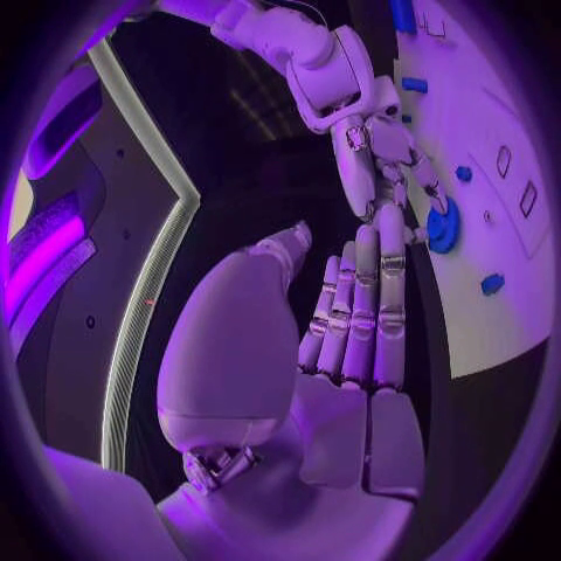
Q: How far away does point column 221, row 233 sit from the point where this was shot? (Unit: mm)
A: 1021
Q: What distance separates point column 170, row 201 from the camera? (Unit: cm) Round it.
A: 118
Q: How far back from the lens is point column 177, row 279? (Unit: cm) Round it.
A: 103
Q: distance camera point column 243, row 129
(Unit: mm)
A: 1010
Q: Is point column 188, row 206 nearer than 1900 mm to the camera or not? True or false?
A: true
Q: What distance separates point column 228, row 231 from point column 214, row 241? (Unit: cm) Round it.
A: 12
